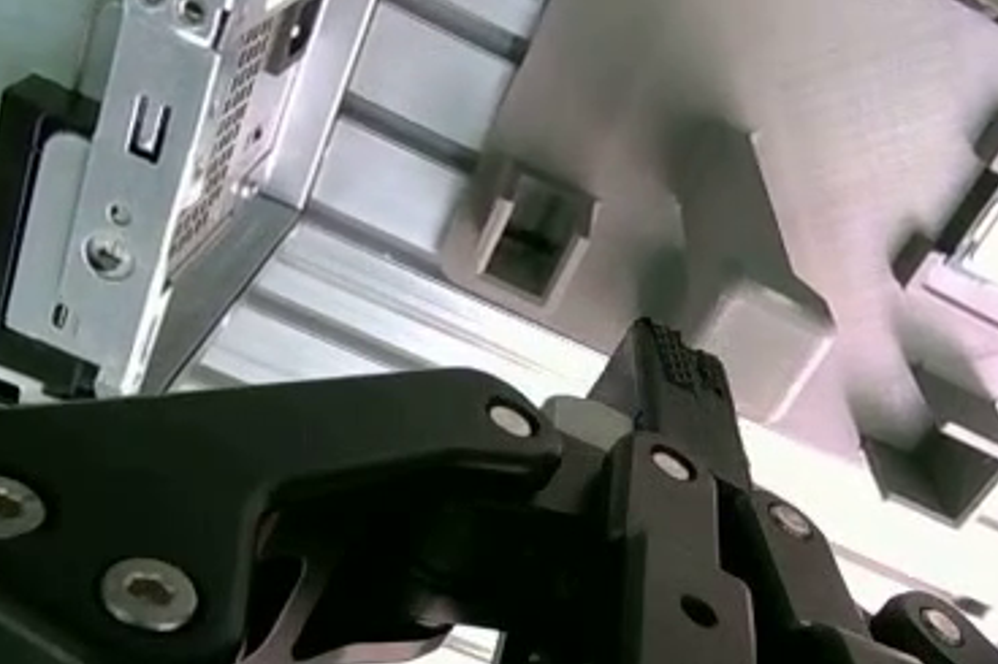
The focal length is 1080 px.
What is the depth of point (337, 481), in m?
0.10
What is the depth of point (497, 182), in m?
0.36
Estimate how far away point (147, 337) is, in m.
0.21
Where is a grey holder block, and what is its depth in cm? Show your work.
Pixel: (958, 462)
Edge pixels: (901, 502), (981, 396)
Apparent size = sqrt((981 - 901)^2 + (502 - 396)^2) = 133 px
Actual size: about 4.9 cm
Distance = focal length * actual size / apparent size = 1080 * 4.9 / 133 = 39.8 cm
